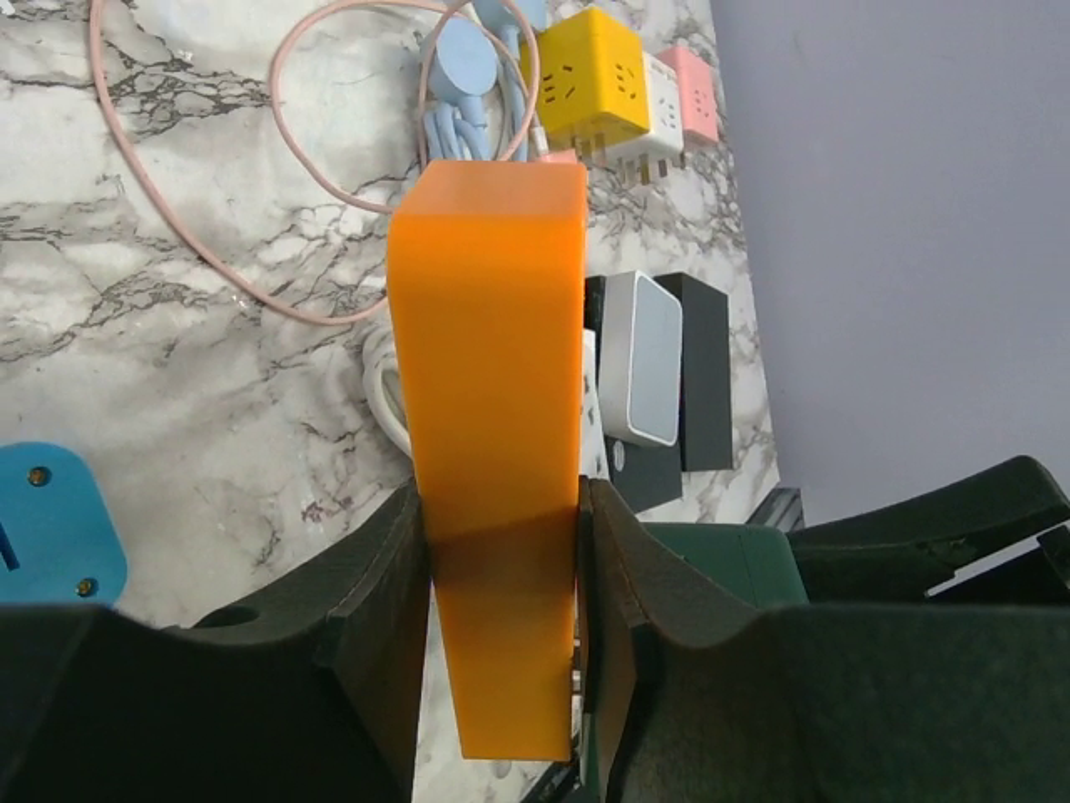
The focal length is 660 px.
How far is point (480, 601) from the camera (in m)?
0.143
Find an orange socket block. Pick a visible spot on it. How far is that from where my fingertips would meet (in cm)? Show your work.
Where the fingertips would meet: pixel (510, 492), depth ≈ 14.9 cm
Orange socket block: pixel (485, 246), depth ≈ 9.7 cm
Ahead = object depth − fingertip depth = 9.7 − 14.9 = -5.2 cm
Right of the fingertips ≈ -0.1 cm
Down from the fingertips ≈ -4.3 cm
Straight-line distance = √(ahead² + right² + down²) = √((-5.2)² + (-0.1)² + (-4.3)²) = 6.7 cm
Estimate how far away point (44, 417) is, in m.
0.200
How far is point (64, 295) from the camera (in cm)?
20.6
